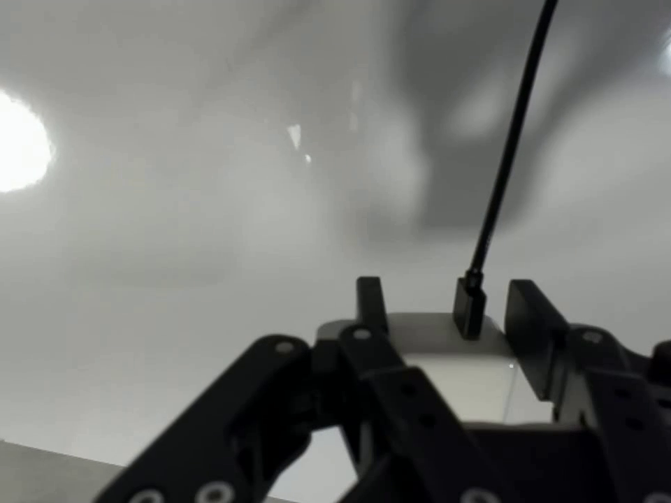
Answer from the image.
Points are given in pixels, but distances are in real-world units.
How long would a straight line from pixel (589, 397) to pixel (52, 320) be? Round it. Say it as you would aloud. Twenty-three centimetres.
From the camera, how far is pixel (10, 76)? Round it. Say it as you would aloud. Eighteen centimetres.
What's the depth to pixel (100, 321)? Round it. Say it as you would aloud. Twenty-five centimetres.
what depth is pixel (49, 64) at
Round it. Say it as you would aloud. Eighteen centimetres.
